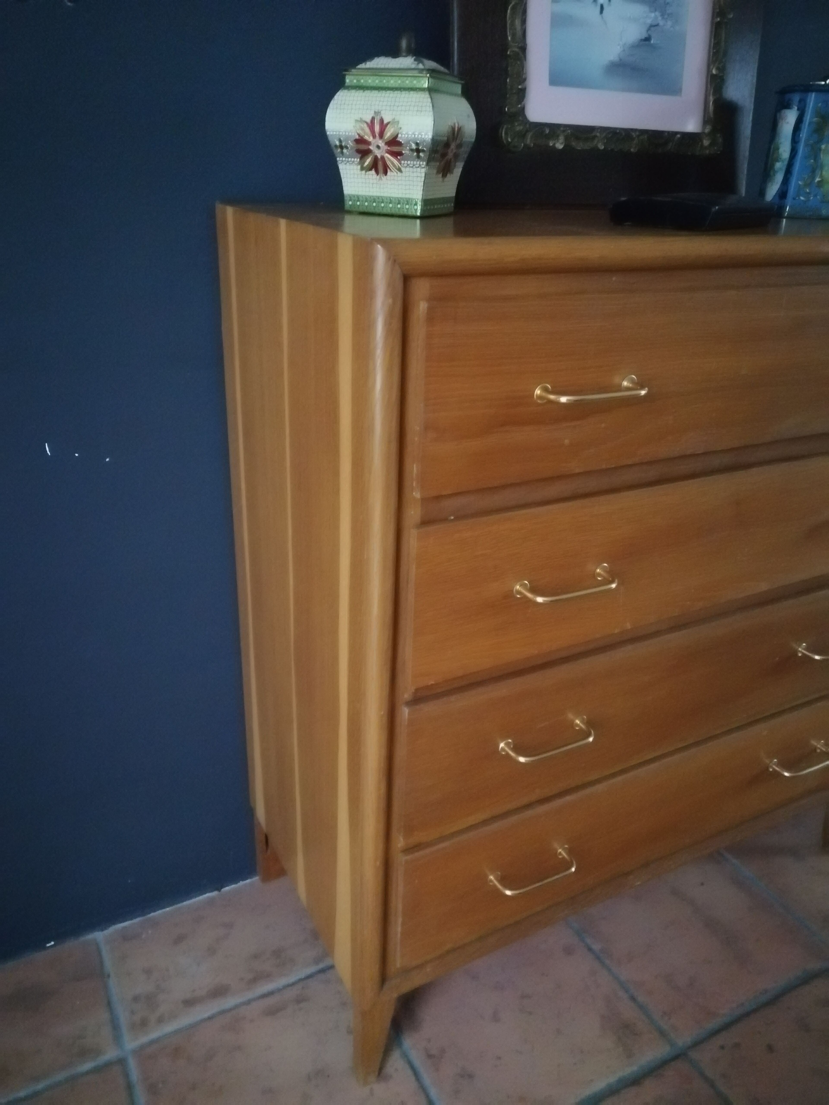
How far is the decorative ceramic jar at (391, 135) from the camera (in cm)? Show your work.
Opposite edges: (400, 54), (400, 215)
Actual size ≈ 17.8 cm
Size in the image = 215 − 54 = 161 px
Focal length ≈ 860 px
Distance = focal length × actual size ÷ size in the image = 860 × 17.8 ÷ 161 = 95.1 cm
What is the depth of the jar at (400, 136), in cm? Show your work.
Opposite edges: (406, 33), (406, 216)
Actual size ≈ 20.2 cm
Size in the image = 216 − 33 = 183 px
Distance = focal length × actual size ÷ size in the image = 860 × 20.2 ÷ 183 = 94.9 cm
